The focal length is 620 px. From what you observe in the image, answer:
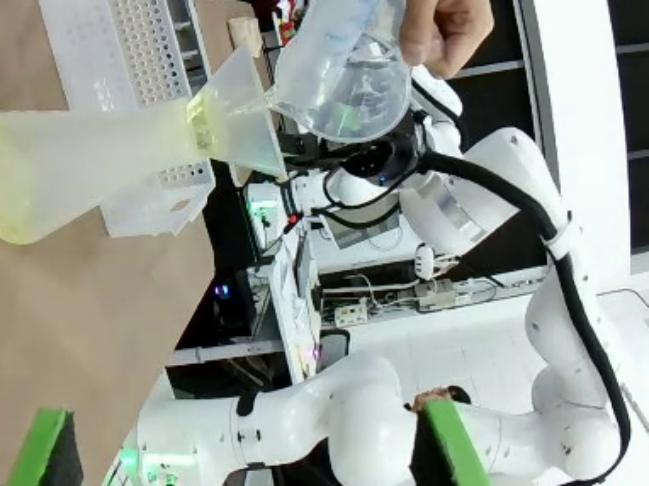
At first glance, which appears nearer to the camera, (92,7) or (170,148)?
(170,148)

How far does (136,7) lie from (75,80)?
0.218m

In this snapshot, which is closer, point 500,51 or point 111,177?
point 111,177

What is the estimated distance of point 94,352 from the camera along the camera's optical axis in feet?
1.754

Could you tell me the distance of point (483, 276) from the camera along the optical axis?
4.894m

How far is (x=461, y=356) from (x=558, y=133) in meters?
1.756

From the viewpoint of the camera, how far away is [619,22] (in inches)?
155.92

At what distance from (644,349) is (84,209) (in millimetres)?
4348

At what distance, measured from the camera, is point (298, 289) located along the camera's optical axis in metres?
2.365

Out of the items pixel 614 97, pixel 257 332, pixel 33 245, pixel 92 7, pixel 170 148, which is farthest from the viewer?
pixel 614 97

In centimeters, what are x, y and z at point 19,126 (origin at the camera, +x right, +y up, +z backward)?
(-21.8, 8.5, -40.0)

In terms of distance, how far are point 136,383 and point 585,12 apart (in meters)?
4.298

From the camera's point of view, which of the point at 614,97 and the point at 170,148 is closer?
the point at 170,148

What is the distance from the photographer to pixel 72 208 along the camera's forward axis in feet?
1.361

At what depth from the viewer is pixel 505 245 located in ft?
15.781

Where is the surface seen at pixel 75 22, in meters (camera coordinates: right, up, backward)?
(-0.235, 0.215, -0.533)

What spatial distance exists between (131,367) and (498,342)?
13.183 feet

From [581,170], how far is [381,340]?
6.583ft

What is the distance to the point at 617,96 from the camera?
13.594ft

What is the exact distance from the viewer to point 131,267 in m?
0.653

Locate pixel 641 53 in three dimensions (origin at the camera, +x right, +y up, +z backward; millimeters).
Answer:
(2409, 1399, -4059)

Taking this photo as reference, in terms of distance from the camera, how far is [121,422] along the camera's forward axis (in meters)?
0.558

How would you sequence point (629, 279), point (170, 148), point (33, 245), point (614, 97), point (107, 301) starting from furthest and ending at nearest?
point (629, 279)
point (614, 97)
point (107, 301)
point (33, 245)
point (170, 148)
